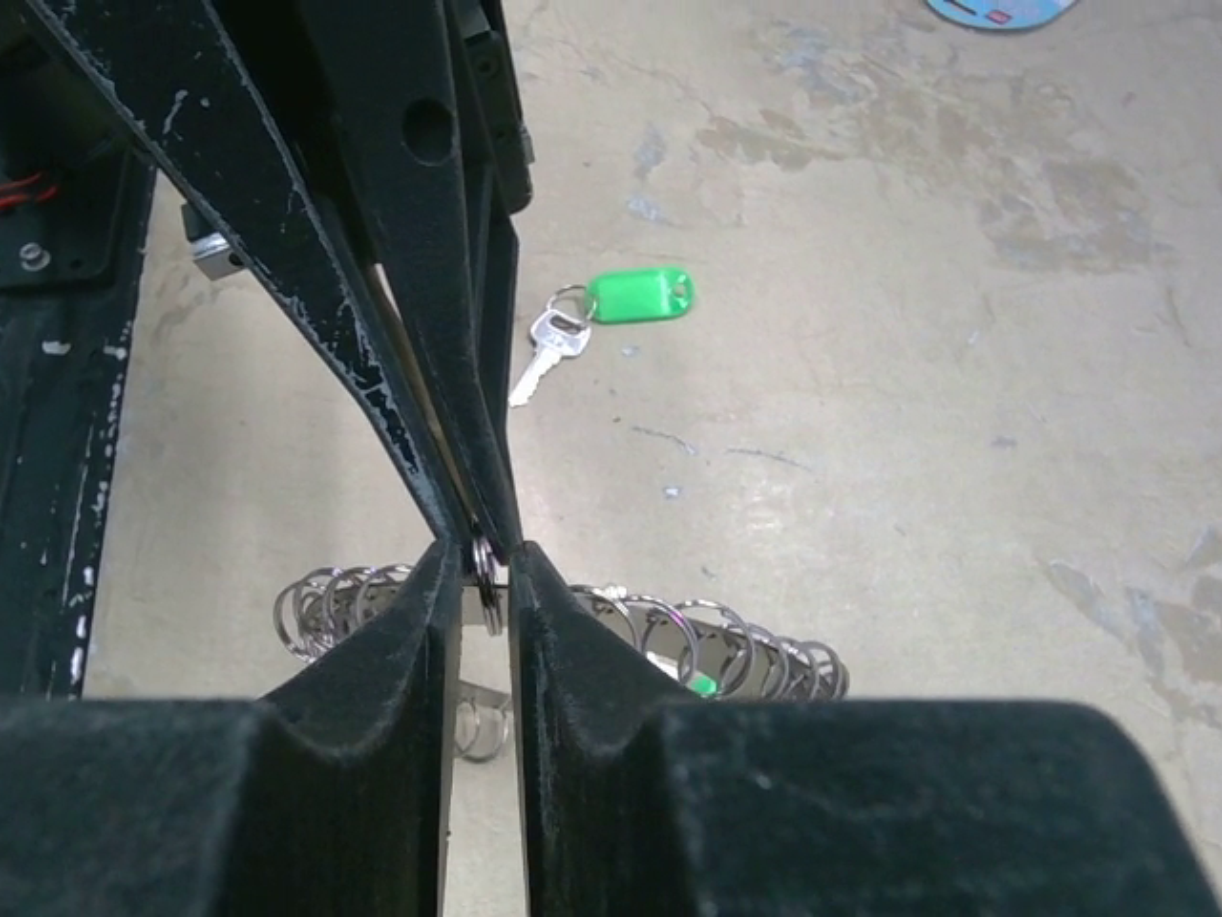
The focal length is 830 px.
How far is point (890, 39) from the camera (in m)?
0.456
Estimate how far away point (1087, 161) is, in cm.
40.4
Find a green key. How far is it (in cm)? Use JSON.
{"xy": [648, 295], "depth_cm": 36.7}
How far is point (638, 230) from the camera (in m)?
0.398
